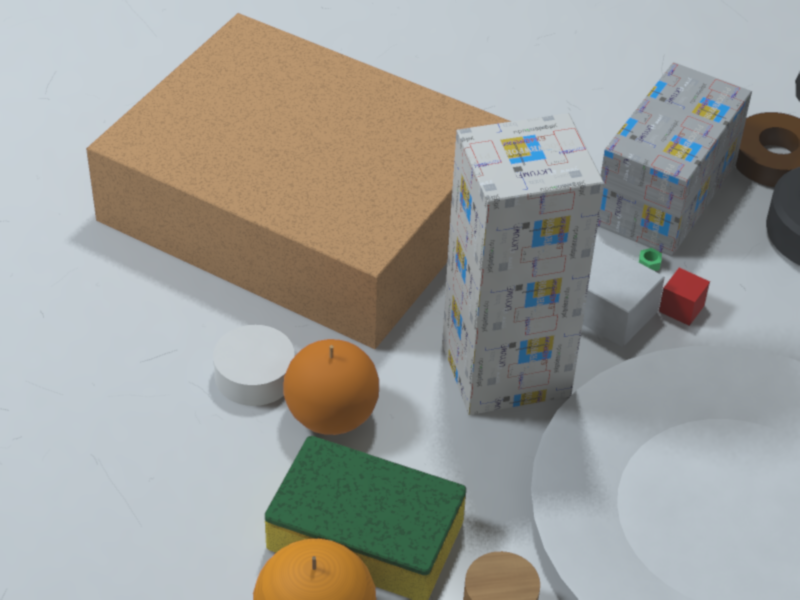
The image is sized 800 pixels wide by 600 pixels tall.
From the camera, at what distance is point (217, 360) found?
3.791ft

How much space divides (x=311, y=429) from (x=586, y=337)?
218mm

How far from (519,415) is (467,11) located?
45.5 centimetres

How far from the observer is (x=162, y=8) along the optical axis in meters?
1.463

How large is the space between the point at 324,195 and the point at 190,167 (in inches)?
3.93

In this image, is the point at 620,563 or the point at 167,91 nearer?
the point at 620,563

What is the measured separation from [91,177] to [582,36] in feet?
1.492

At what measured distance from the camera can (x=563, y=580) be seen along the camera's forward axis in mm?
1047

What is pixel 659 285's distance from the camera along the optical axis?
1202 mm

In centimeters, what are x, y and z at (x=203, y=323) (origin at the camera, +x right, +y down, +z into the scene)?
(-14.0, 1.7, 120.9)

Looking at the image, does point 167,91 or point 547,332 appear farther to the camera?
point 167,91

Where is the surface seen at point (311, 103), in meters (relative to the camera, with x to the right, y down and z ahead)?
(-0.066, -0.146, 1.266)

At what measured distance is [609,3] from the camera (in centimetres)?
148.6

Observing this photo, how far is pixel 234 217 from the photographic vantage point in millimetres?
1184

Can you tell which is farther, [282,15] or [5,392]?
[282,15]

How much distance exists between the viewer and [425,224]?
3.886ft

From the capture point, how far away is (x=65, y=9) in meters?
1.458
